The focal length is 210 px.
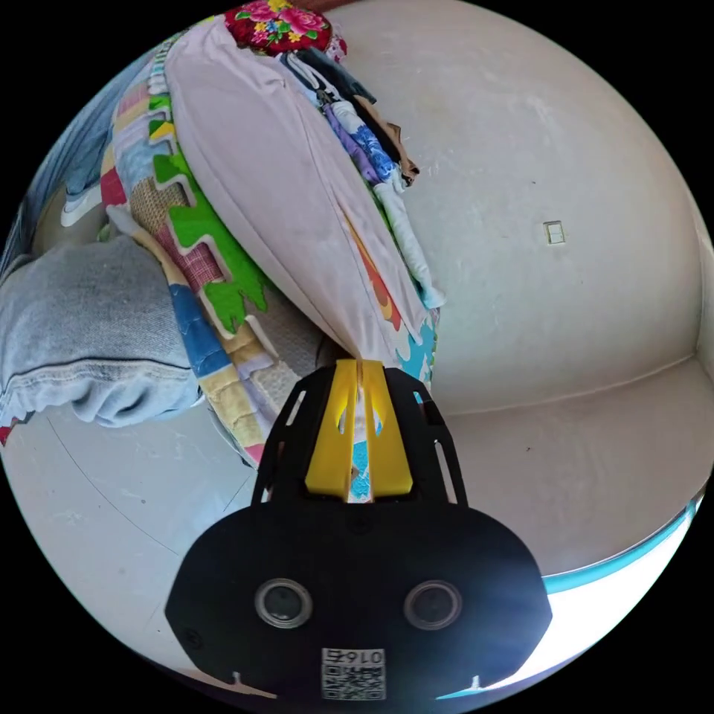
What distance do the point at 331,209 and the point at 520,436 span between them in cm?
174.7

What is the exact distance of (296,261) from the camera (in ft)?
0.772

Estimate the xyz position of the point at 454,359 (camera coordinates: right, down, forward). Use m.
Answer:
(0.666, -0.040, 1.408)

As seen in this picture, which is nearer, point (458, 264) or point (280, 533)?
point (280, 533)

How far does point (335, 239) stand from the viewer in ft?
1.013

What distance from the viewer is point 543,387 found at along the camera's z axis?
1.247 metres

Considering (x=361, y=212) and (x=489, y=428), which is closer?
(x=361, y=212)

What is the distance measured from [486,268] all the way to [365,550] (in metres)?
1.299

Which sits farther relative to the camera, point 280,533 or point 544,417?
point 544,417

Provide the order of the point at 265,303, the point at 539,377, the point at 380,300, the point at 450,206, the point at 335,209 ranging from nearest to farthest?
the point at 265,303
the point at 335,209
the point at 380,300
the point at 450,206
the point at 539,377

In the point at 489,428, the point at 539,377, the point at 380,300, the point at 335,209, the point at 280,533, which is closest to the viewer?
the point at 280,533

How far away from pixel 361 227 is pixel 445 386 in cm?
143.2

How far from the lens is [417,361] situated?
55.7cm

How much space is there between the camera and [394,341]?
1.449 feet

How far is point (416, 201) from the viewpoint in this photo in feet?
2.909

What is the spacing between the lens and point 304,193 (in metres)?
0.264

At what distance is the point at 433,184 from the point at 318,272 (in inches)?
41.28

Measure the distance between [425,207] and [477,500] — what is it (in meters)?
1.783

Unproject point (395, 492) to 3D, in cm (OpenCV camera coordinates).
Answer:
(1.1, 4.1, 5.9)

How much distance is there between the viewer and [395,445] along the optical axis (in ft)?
0.235

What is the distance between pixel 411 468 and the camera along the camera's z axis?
0.210 ft

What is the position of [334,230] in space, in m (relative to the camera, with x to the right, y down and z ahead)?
(-0.045, -0.229, 0.312)

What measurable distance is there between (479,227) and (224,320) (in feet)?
4.002
